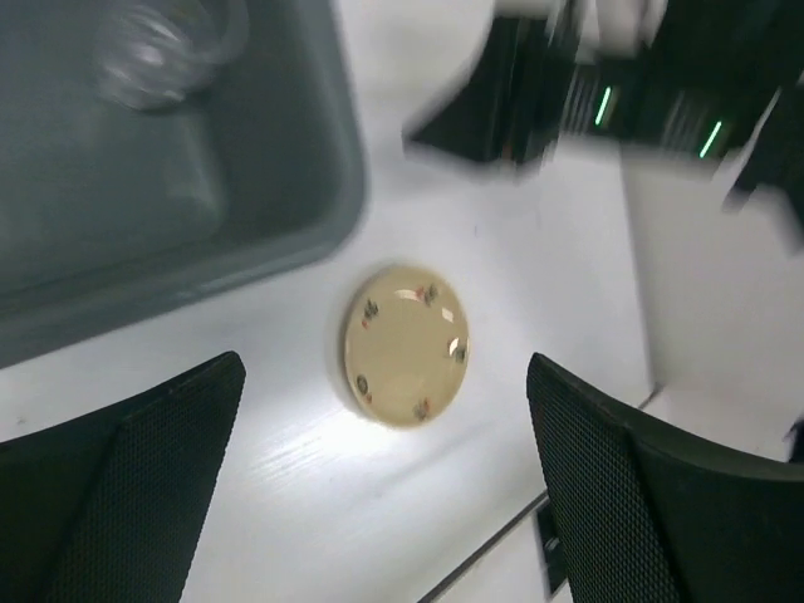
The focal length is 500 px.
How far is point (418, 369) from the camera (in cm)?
48.5
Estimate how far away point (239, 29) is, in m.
0.277
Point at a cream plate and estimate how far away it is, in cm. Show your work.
Position in the image: (406, 352)
Edges: (406, 266), (406, 426)
Size in pixels = 426 - 266 = 160 px
Physical size ~ 15.3 cm
Distance = focal length * physical size / size in pixels = 500 * 15.3 / 160 = 47.8 cm
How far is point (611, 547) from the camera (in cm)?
8.8
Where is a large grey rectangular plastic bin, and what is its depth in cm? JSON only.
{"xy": [138, 214], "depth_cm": 33.0}
